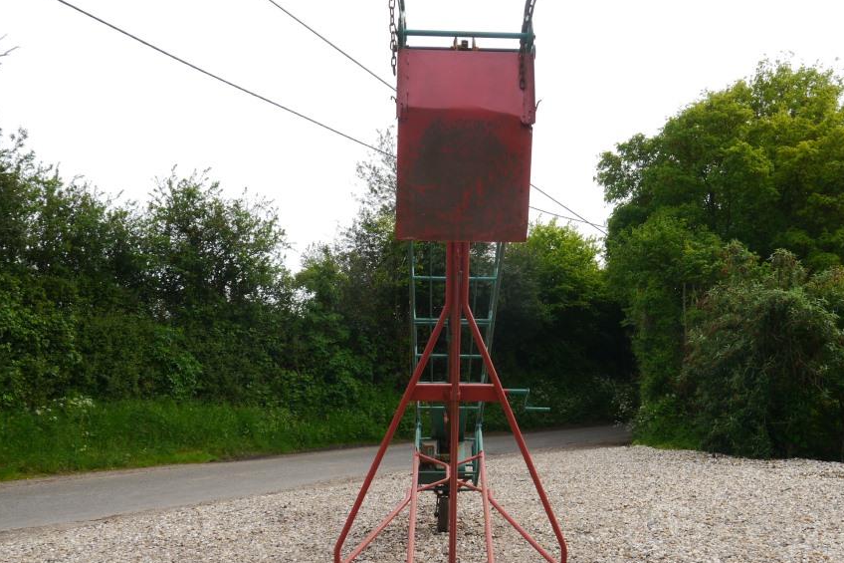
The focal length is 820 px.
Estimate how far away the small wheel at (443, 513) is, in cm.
760.0
